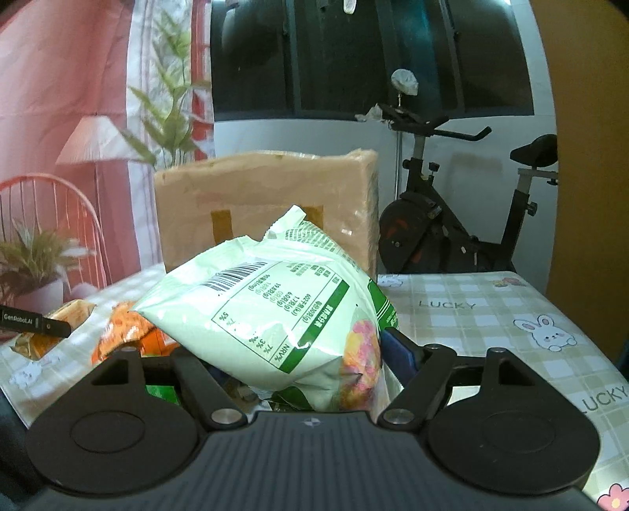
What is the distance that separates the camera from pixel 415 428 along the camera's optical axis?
52 millimetres

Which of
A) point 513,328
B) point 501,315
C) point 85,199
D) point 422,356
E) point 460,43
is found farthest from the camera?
point 460,43

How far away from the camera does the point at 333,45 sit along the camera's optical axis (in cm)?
153.8

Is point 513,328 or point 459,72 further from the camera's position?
point 459,72

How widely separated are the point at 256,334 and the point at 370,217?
0.803ft

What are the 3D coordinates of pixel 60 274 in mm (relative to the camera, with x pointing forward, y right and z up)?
(484, -572, -33)

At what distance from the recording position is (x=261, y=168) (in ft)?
0.997

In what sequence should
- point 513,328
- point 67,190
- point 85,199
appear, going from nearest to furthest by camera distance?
point 513,328 < point 67,190 < point 85,199

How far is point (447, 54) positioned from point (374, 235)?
175.1 cm

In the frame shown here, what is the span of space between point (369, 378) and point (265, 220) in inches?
9.87

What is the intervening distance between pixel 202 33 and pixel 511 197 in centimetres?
147.3

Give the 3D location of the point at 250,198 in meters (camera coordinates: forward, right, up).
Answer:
(0.319, -0.068, 0.068)

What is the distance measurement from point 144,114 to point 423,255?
131.7cm

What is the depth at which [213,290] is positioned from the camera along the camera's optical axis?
96 mm

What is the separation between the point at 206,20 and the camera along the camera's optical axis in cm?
78.5

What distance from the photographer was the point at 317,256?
0.123m

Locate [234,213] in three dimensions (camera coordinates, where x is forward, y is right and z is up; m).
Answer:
(0.330, -0.089, 0.054)

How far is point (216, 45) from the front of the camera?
123.7 centimetres

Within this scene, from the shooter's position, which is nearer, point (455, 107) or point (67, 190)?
point (67, 190)

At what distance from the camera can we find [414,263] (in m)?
1.444

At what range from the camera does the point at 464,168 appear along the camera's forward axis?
1328 mm

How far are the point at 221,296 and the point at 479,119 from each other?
5.076ft

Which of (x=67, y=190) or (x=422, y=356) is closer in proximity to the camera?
(x=422, y=356)
